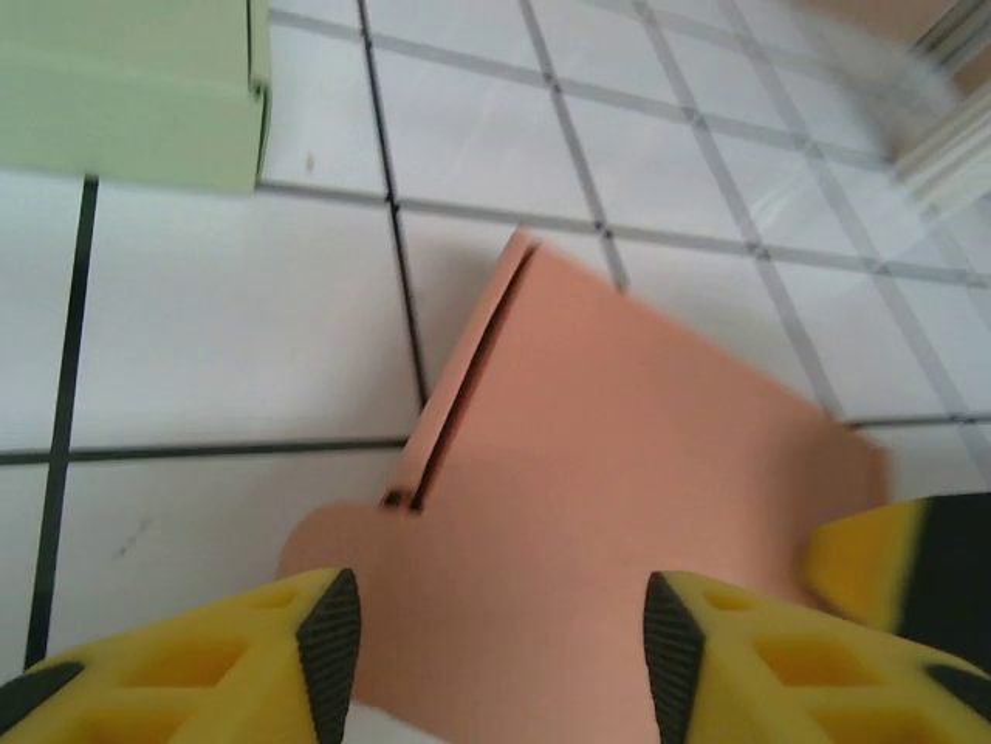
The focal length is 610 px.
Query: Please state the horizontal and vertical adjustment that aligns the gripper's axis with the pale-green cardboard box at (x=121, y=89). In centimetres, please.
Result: left 10.6 / up 6.9
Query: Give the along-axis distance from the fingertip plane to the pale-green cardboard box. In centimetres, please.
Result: 11.8
